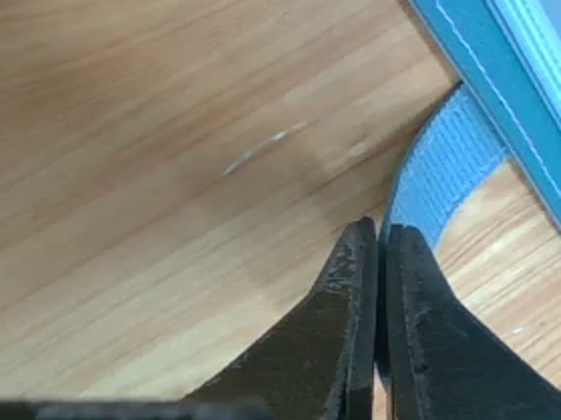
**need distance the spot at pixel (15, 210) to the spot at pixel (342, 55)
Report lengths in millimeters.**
About 59 millimeters, straight-line.

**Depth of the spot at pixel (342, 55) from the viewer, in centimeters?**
The camera is 14.9 centimeters from the spot at pixel (342, 55).

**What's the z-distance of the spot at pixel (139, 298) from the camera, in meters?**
Roughly 0.161 meters from the viewpoint.

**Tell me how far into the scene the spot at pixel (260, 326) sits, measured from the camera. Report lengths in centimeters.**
Approximately 17.4 centimeters.

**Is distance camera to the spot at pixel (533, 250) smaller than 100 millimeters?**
no

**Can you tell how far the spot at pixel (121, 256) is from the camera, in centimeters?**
That's 15.5 centimeters.

